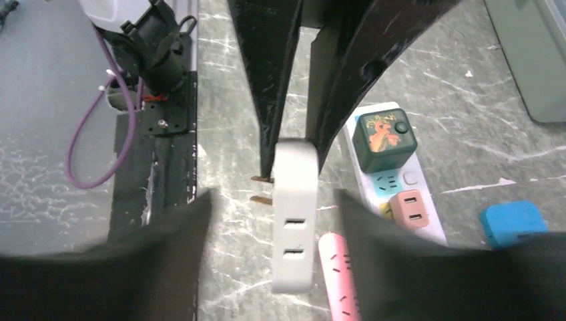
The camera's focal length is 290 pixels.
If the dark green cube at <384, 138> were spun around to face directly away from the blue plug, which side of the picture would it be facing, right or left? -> left
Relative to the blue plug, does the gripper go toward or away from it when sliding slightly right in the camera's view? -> toward
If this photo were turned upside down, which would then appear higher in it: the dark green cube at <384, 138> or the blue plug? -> the blue plug
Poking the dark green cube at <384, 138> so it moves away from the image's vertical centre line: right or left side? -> left
